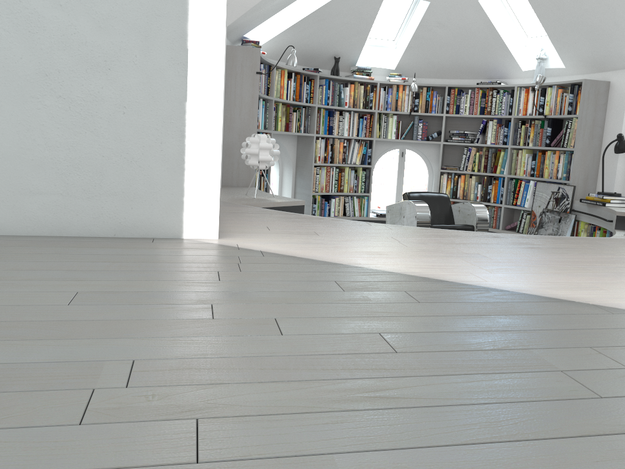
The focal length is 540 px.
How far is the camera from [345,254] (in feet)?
7.89

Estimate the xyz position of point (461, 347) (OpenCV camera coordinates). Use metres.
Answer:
(0.37, 0.32, 1.35)

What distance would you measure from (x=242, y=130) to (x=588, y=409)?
15.2ft

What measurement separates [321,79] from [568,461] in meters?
6.85

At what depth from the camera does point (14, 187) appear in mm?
2366

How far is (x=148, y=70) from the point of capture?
2409 millimetres

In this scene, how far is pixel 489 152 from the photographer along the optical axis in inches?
284

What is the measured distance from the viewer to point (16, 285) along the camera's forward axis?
1.65 meters

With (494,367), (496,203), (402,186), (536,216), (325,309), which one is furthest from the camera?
(402,186)

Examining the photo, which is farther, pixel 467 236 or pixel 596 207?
pixel 596 207

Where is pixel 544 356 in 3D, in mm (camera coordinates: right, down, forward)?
(567, 338, 1324)

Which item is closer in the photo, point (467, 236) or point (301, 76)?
point (467, 236)

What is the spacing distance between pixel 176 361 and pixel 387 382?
0.45m

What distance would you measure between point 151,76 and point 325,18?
14.5 ft

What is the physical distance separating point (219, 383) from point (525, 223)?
6479 mm

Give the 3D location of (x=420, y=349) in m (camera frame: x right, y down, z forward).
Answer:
(0.26, 0.32, 1.32)

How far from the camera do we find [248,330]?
4.53ft

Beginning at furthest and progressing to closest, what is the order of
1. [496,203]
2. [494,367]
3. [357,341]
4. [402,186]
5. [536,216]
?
1. [402,186]
2. [496,203]
3. [536,216]
4. [357,341]
5. [494,367]

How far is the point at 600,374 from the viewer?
1232 millimetres

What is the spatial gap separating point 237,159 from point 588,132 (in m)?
3.99

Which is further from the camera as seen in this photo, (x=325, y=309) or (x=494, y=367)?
(x=325, y=309)

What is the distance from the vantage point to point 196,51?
244 cm

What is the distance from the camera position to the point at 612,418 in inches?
40.4
